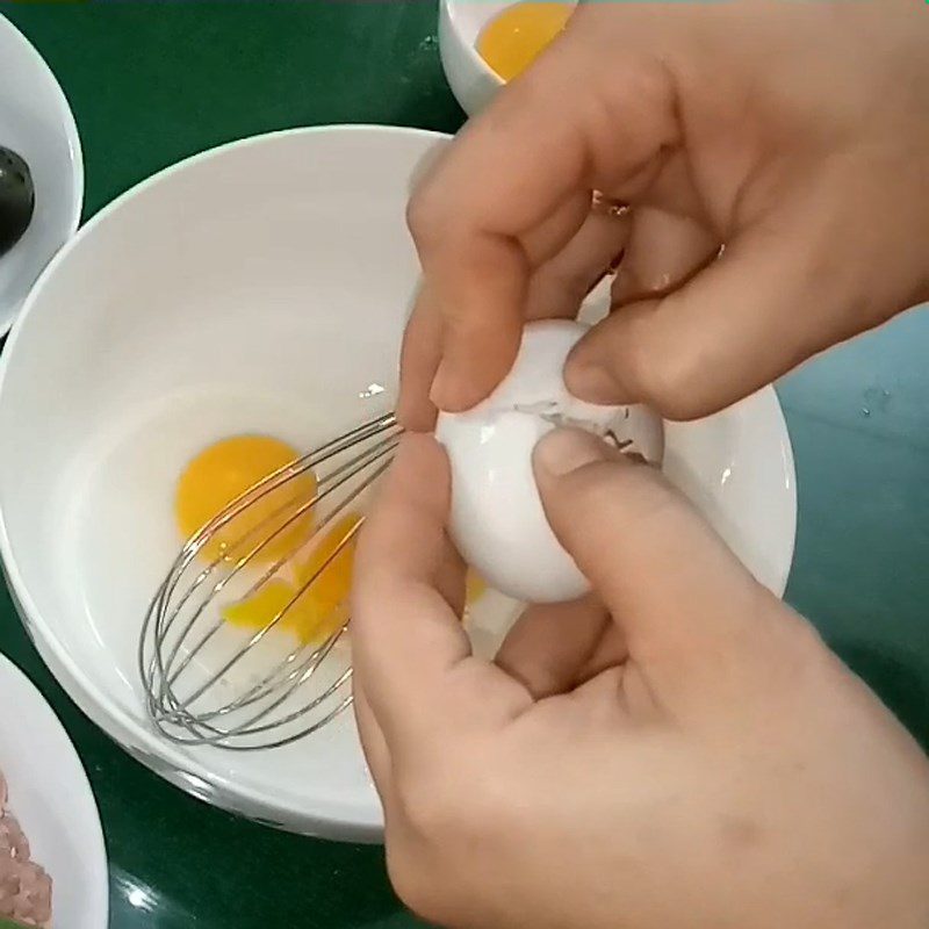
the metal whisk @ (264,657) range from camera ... 49.5 cm.
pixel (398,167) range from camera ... 48.2 cm.
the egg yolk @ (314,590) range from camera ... 49.9 cm.
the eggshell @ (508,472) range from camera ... 40.9 cm.
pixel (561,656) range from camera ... 41.4 cm.
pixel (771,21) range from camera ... 36.6 cm.
